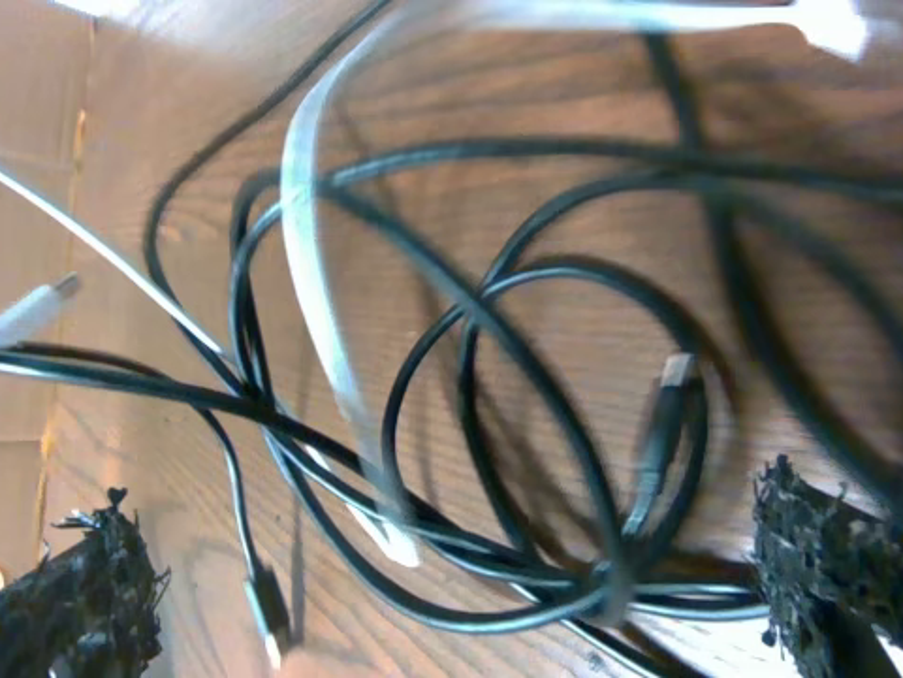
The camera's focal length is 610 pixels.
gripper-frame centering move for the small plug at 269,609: Left by 7.9 cm; down by 16.9 cm.
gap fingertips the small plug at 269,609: 23.2 cm.
